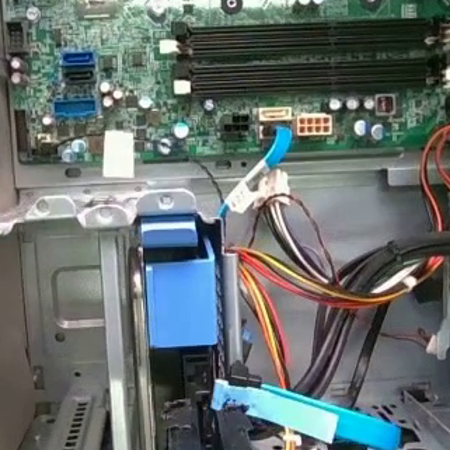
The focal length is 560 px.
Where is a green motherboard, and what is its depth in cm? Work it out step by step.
Position in the image: (170, 9)
Edges: (6, 23), (438, 23)
Size in pixels = 438 - 6 = 432 px
Actual size: about 22.7 cm
Depth = focal length * actual size / size in pixels = 560 * 22.7 / 432 = 29.4 cm
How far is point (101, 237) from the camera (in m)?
0.169
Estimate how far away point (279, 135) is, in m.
0.264
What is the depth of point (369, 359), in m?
0.324
